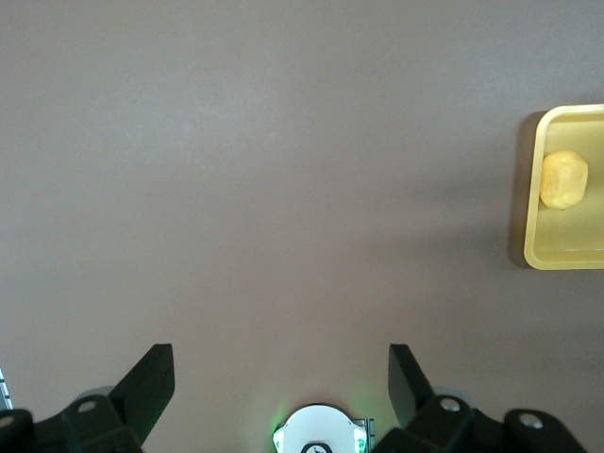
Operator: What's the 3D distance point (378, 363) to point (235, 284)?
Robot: Approximately 307 millimeters.
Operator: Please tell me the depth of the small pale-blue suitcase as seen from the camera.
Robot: No small pale-blue suitcase in view, so I can't say.
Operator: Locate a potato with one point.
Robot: (565, 180)
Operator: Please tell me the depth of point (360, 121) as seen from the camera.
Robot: About 594 millimeters from the camera.
